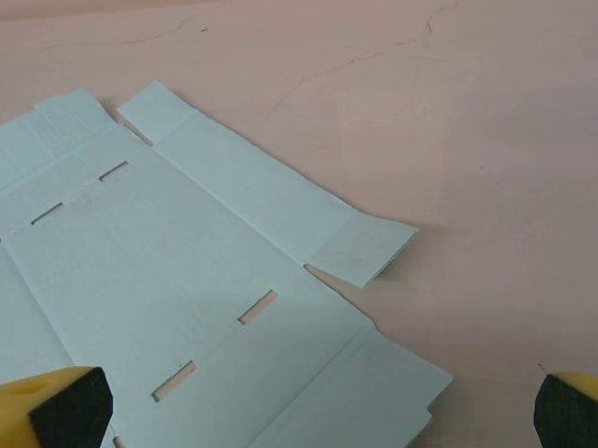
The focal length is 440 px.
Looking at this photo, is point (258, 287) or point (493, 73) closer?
point (258, 287)

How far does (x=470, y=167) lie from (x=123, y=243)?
0.608 feet

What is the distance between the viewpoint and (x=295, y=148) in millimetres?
257

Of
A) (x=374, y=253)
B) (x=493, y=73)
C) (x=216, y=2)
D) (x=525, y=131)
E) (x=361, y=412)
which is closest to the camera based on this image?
(x=361, y=412)

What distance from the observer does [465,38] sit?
0.302 meters

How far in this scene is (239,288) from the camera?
0.200 m

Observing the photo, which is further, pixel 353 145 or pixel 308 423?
pixel 353 145

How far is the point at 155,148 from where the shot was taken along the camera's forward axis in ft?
0.923

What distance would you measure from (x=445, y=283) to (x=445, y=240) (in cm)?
2.3

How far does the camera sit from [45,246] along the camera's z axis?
0.793 ft

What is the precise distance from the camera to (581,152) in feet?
0.705

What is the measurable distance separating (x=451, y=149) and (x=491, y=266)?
0.077 metres

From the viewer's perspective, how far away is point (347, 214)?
216mm

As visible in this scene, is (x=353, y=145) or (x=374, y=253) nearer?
(x=374, y=253)

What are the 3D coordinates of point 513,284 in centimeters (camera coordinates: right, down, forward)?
(8.9, 2.5, 17.5)

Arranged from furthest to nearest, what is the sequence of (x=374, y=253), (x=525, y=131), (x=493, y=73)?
(x=493, y=73)
(x=525, y=131)
(x=374, y=253)

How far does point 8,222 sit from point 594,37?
383 millimetres

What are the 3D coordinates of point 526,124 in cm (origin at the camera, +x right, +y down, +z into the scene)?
(12.5, -5.5, 23.5)

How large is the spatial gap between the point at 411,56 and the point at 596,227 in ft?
0.558

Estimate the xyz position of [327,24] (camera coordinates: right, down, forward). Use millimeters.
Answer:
(23, -158, 348)

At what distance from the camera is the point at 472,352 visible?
0.161 metres

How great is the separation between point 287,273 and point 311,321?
0.090 feet

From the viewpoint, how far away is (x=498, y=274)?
18.0 cm
